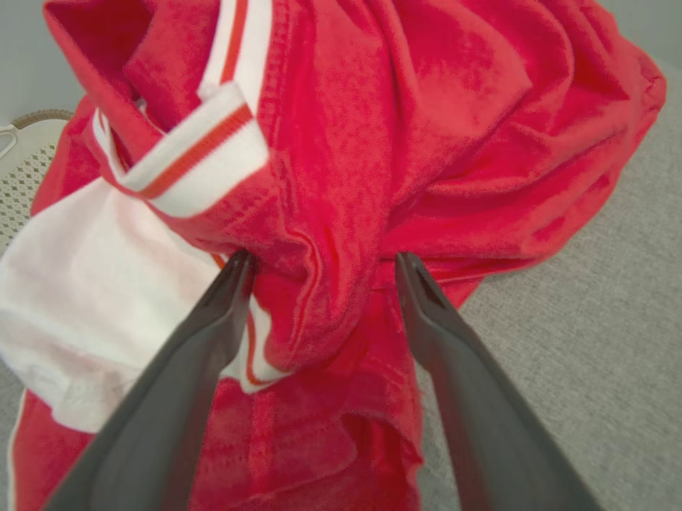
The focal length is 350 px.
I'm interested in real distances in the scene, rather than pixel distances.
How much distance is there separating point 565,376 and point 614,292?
45mm

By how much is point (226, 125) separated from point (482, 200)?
0.293ft

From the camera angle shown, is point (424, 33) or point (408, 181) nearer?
point (408, 181)

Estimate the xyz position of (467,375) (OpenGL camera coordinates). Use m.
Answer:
(0.024, -0.023, -0.069)

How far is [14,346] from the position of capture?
0.098 meters

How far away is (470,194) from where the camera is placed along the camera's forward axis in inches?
4.64

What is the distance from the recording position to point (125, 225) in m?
0.120

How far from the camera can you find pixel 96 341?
0.108 m

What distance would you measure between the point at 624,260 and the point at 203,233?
176 millimetres

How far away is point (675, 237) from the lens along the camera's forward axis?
165 mm

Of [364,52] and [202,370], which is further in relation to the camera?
[364,52]

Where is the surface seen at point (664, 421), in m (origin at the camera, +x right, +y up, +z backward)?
(0.123, -0.063, -0.135)

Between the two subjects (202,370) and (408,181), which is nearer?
(202,370)

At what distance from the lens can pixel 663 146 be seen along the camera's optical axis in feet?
0.615

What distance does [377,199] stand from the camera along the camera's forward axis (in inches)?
3.90

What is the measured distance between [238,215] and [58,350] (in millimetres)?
83

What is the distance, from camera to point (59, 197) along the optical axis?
0.424ft

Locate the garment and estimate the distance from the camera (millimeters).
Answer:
(429, 107), 109 millimeters
